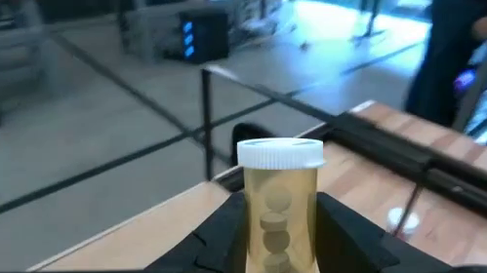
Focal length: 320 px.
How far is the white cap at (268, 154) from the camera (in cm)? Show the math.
True size ≈ 2.7 cm
Edge pixels: (237, 154), (322, 154)
Size in the image = 322 − 237 = 85 px
Distance from the camera = focal length × true size / size in the image = 320 × 2.7 / 85 = 10.2 cm
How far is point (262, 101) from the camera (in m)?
2.502
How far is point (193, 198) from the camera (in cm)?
33.7
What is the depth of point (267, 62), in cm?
323.2
